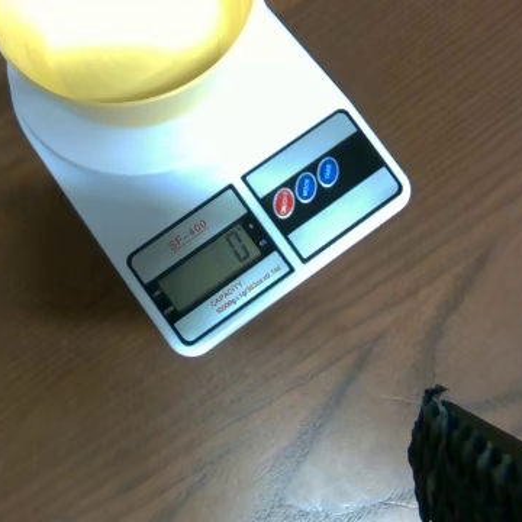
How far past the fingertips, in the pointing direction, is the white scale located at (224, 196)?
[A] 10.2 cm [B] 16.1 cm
B
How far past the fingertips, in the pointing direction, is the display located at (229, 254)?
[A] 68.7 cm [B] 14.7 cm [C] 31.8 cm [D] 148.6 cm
B
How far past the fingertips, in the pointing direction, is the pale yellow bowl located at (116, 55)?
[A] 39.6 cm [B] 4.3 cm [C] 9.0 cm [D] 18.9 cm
D
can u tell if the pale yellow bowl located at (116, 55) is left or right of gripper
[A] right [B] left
B
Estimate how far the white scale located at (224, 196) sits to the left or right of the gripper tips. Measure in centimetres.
1.4 cm right
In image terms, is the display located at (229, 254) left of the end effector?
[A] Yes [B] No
B
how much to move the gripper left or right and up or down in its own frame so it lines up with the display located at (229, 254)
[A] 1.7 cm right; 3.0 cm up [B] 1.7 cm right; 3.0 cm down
B
